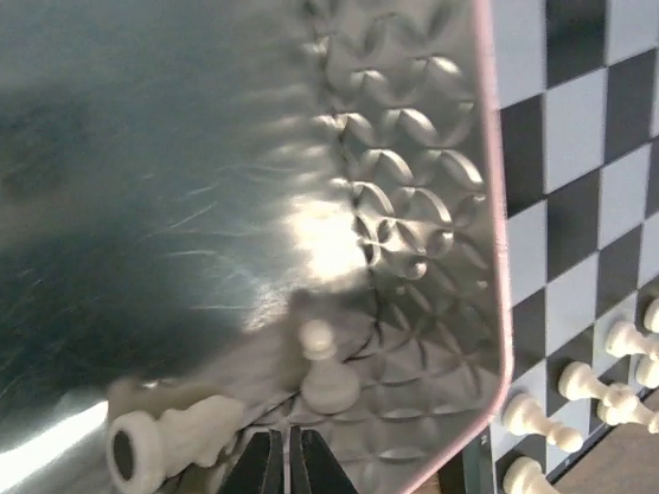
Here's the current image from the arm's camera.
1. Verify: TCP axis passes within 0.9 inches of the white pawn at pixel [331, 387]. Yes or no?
yes
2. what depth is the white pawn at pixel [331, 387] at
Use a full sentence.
Judging by eye, the white pawn at pixel [331, 387] is 4.8 inches from the camera.
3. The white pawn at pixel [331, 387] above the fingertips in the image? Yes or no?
Yes.
